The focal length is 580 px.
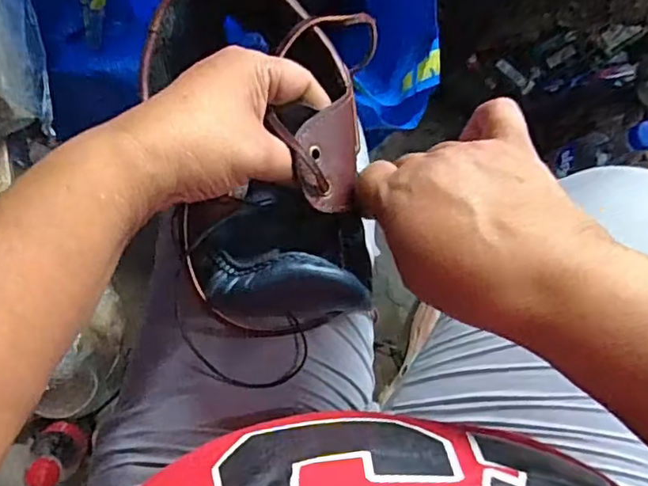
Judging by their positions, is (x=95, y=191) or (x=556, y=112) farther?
(x=556, y=112)

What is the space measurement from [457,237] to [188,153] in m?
0.12

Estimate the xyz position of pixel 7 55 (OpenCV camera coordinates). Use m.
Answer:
(-0.270, -0.160, 0.477)

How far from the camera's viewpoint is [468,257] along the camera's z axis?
0.26 m

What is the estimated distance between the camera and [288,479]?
0.793 feet

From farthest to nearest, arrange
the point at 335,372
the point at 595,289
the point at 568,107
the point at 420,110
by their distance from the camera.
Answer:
1. the point at 568,107
2. the point at 420,110
3. the point at 335,372
4. the point at 595,289

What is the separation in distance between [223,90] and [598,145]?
0.63 metres

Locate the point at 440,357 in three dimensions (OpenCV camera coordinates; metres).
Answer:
(0.090, 0.091, 0.463)

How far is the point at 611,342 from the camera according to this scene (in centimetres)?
23.2

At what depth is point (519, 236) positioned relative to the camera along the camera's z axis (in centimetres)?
25.4

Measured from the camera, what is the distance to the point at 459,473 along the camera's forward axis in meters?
0.25

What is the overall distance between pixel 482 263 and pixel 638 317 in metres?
0.06

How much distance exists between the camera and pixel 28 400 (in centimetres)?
23.0

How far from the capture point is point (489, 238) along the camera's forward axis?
0.26 m

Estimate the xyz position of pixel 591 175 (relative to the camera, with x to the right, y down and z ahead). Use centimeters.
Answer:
(19.7, -4.8, 46.8)

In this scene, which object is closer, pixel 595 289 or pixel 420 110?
pixel 595 289

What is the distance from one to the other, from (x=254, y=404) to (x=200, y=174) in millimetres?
146

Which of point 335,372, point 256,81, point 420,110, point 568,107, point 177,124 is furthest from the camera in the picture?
point 568,107

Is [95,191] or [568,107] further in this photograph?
[568,107]

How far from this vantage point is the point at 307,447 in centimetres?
26.0

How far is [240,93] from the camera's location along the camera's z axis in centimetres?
28.3

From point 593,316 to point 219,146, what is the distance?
171mm

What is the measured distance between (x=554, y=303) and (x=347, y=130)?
0.15 m
